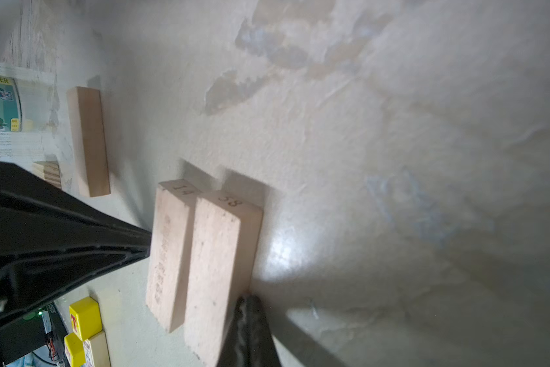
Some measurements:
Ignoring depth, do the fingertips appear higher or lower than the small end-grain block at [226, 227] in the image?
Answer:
In the image, the fingertips appear lower than the small end-grain block at [226, 227].
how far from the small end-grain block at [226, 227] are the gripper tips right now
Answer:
Close to 3.8 cm.
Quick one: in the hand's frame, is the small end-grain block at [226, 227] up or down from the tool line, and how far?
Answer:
It's 3.6 cm up.
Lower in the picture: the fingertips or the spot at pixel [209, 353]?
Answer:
In the picture, the spot at pixel [209, 353] appears lower than the fingertips.
